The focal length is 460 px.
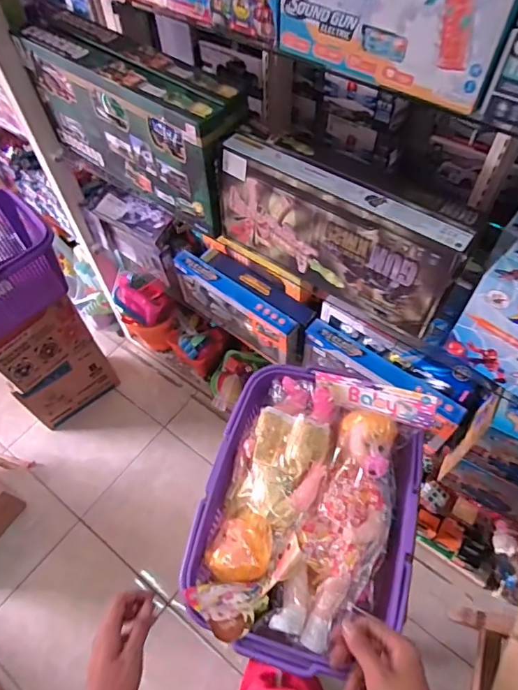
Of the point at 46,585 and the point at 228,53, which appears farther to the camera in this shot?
the point at 46,585

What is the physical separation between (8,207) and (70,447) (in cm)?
81.6

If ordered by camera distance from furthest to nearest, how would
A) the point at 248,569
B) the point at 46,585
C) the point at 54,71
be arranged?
the point at 46,585, the point at 54,71, the point at 248,569

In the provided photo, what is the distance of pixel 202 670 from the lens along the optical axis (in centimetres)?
129.7

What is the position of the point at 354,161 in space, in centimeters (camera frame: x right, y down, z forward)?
(21.1, -40.3, 100.3)

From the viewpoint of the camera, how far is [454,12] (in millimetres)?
416

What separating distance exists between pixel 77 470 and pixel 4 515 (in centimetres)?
24.2

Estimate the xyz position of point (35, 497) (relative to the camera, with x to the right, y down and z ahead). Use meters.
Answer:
(-0.734, 0.502, 1.504)

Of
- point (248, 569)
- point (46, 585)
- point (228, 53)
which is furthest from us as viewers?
point (46, 585)

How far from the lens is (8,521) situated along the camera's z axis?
1.428 m

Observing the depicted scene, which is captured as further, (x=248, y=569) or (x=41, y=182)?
(x=41, y=182)

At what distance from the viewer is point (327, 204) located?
2.333 feet

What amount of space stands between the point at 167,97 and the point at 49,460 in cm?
126.8

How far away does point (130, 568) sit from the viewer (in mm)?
1441

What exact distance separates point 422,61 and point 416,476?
52.4cm

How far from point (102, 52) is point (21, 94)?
29.0 centimetres

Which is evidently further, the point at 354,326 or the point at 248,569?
the point at 354,326

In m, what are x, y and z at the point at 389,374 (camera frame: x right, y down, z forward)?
(0.271, 0.061, 0.945)

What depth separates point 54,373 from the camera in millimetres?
1431

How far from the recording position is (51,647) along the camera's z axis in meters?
1.283

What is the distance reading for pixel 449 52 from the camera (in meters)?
0.441

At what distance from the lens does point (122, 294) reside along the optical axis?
1.470 meters

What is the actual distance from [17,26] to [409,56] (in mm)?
843
